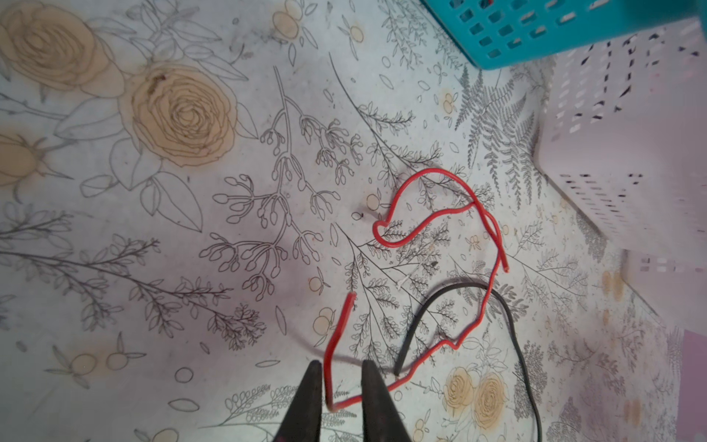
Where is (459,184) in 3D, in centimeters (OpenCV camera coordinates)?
(8.5, -3.2, 18.1)

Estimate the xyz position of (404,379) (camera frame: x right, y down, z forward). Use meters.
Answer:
(0.038, 0.085, 0.152)

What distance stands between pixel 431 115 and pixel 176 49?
0.14 metres

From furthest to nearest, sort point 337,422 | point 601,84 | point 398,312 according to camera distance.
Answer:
point 601,84 > point 398,312 > point 337,422

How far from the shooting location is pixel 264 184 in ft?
0.38

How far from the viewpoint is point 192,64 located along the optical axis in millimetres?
103

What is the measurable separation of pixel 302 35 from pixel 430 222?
0.409 feet

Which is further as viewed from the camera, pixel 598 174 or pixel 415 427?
pixel 598 174

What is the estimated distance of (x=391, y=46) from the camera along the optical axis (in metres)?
0.15

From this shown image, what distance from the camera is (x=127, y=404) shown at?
0.09m

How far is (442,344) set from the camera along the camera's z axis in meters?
0.17

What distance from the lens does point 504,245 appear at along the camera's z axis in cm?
20.6

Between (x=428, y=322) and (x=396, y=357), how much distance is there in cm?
3.1

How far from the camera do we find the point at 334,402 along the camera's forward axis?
131mm

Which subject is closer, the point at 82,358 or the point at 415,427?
the point at 82,358

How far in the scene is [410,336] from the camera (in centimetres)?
15.3

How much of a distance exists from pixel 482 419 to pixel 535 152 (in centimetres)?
21.7
